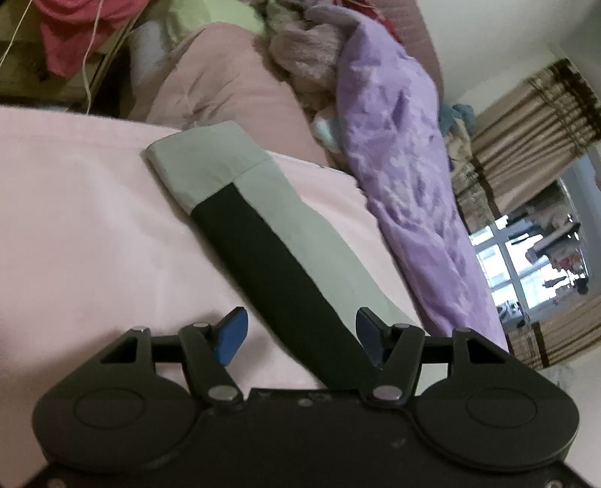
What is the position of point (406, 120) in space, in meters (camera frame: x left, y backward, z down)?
(-0.206, -0.506, -0.253)

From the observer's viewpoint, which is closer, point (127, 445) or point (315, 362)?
point (127, 445)

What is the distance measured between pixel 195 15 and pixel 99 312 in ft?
1.849

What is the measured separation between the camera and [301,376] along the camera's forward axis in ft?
0.624

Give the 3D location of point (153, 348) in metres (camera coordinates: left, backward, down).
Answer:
(0.054, -0.083, 0.037)

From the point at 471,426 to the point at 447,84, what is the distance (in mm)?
2441

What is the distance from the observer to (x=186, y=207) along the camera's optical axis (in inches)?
6.92

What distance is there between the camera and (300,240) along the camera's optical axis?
9.49 inches

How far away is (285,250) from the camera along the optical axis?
8.69 inches

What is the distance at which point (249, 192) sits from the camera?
0.221m

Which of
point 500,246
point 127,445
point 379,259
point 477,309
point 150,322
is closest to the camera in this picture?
point 127,445

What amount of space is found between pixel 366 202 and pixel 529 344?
100.41 inches

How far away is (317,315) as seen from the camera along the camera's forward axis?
8.50 inches

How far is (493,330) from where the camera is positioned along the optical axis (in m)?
0.573

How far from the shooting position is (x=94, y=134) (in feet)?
0.472

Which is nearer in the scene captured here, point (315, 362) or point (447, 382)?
point (447, 382)

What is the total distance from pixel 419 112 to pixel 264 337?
22.71 inches

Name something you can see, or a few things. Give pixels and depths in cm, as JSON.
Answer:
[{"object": "pink bed sheet", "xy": [75, 225], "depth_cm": 11.4}]
